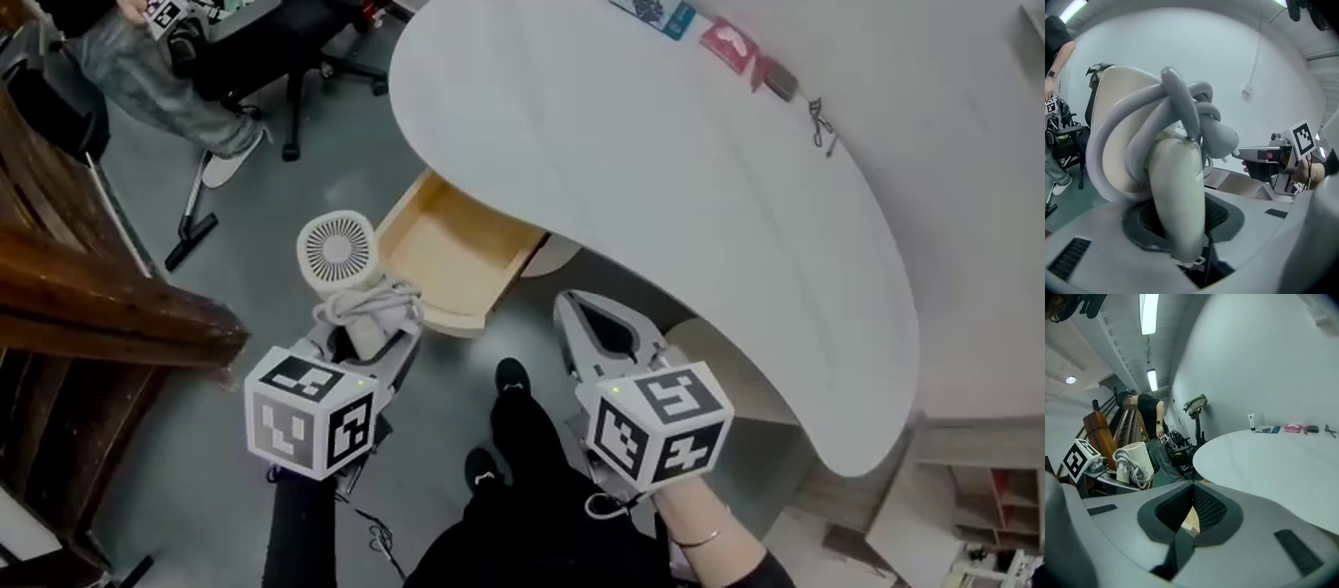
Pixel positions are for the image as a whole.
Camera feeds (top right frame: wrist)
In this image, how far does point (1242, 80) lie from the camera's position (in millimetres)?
639

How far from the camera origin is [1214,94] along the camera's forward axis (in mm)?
712

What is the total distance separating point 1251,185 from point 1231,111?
0.66m

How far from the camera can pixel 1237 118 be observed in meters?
0.80

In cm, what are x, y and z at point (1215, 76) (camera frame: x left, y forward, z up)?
(-22.9, 63.7, 62.4)

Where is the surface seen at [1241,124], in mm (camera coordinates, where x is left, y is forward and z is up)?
(-508, 821, 226)

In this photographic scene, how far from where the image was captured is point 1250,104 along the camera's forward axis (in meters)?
0.73

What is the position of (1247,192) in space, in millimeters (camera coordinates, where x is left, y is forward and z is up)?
(-459, 613, -368)

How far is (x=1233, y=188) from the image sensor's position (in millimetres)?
686

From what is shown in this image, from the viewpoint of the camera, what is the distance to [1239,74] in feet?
2.02

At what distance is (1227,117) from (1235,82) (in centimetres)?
33.2

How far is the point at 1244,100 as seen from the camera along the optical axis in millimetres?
720

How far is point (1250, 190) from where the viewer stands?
1.959ft

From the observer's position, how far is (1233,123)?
0.82 m
